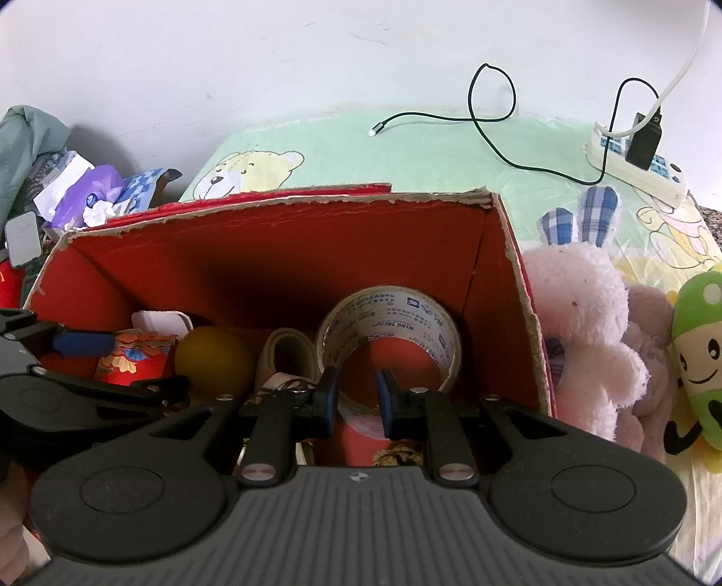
how far pixel (422, 154) from pixel (252, 29)
In centimeters, please. Tell me briefly.
=> Somewhere around 33.2 centimeters.
Guess how far pixel (425, 40) is from the lens. In centimeters, please. Tell me briefly.
=> The camera is 38.2 centimeters from pixel (425, 40).
Depth to pixel (239, 69), please. In centimeters, please. Tell me briefly.
=> Somewhere near 43.4 centimeters.
Report the depth value at pixel (422, 154). In centimeters, please. Tell me briefly.
=> Depth: 40.0 centimeters.
Depth order question: does pixel (118, 280) come after pixel (596, 135) going away from the camera?
=> no
What's the depth to pixel (78, 208) in centimeters? Tell me briefly.
=> About 38.9 centimeters from the camera.
